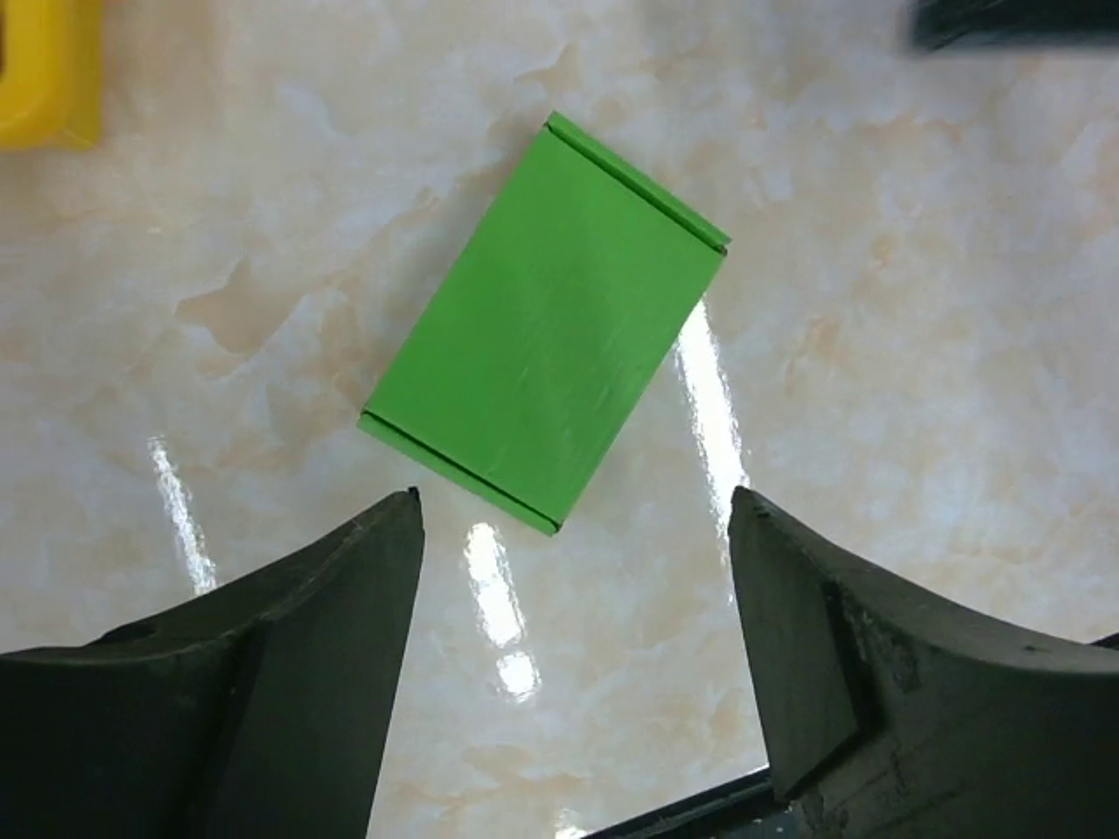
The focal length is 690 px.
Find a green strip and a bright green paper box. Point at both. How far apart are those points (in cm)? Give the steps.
Green strip: pixel (562, 126), depth ≈ 24.0 cm
Bright green paper box: pixel (518, 376), depth ≈ 24.2 cm
Difference in the image plane ≈ 9.0 cm
Depth difference = 24.2 - 24.0 = 0.2 cm
Distance = √(difference in the image plane² + depth difference²) = √(9.0² + 0.2²) = 9.0 cm
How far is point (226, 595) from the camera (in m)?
0.090
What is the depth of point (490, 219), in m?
0.238
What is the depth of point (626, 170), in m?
0.245
